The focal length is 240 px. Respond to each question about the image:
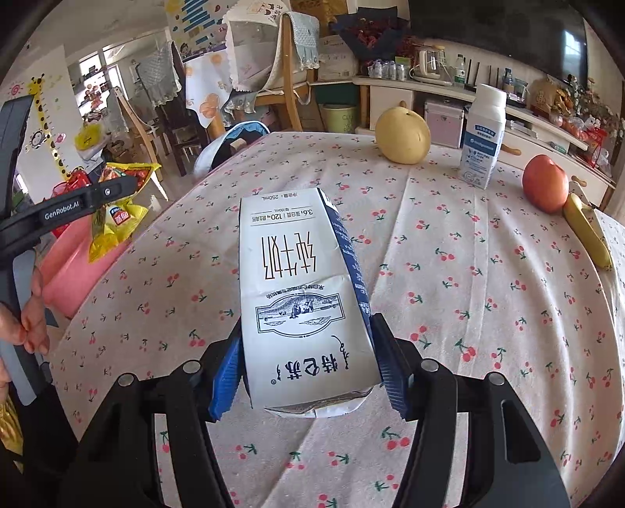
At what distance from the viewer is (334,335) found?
95 mm

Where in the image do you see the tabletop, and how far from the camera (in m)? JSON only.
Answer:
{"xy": [488, 312], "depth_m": 0.145}

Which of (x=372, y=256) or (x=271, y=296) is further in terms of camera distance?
(x=372, y=256)

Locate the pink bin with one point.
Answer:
[74,266]

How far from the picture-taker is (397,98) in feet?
3.394

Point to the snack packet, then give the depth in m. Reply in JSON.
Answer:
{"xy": [114, 219], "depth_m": 0.142}

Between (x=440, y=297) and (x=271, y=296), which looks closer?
(x=271, y=296)

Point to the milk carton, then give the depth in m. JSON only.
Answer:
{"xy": [300, 297], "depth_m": 0.106}

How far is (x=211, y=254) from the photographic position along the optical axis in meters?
0.225

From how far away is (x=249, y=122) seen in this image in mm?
502

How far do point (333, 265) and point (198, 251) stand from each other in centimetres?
17.2

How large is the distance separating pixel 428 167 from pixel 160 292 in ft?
1.182

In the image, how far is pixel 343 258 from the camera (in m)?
0.120

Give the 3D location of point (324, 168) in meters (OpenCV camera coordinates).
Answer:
(0.013, -0.123, 0.311)

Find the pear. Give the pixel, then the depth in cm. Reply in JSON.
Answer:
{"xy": [402, 135], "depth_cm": 26.4}

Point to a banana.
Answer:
[587, 231]

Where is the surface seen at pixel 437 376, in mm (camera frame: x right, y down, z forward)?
(41, 39, 66)

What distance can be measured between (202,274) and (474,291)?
0.775 feet

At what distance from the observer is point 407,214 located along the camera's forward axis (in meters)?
0.229

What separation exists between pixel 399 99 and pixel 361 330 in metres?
1.365

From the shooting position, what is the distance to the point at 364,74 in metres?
1.063

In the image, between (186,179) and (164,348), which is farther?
(186,179)

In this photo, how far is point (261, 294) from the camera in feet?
0.352
